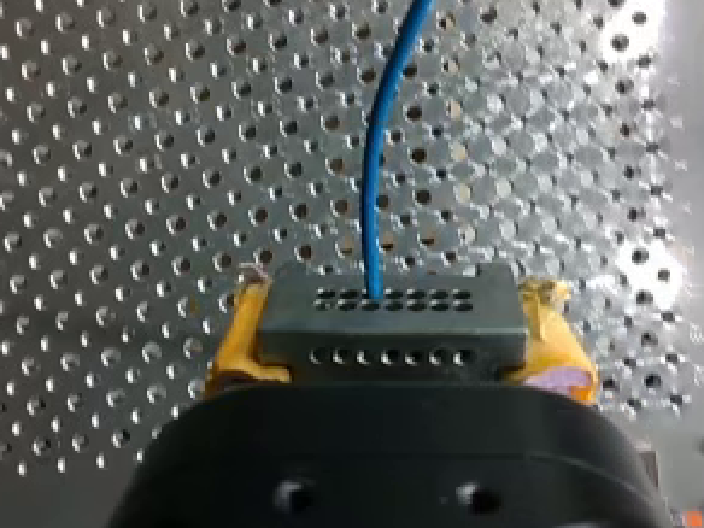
From this vantage point, how far off is point [249, 191]?
(1) 0.149 m
(2) 0.233 m
(3) 0.365 m
3

Estimate depth: point [570, 153].
(1) 0.163 m
(2) 0.358 m
2

How far off is point [165, 85] from whoever took this picture?
(1) 0.373 m
(2) 0.743 m
1

Estimate how far from the lens point [47, 476] is.
(1) 0.387 m
(2) 0.223 m
1

Estimate how far from the lens point [153, 329] is.
(1) 0.671 m
(2) 0.374 m
2

Does the gap between the lens and point [649, 338] exceed 0.46 m?
(1) No
(2) Yes
1

distance from camera to point [659, 109]?
(1) 0.060 m
(2) 0.351 m
(3) 0.195 m
(4) 0.108 m
2

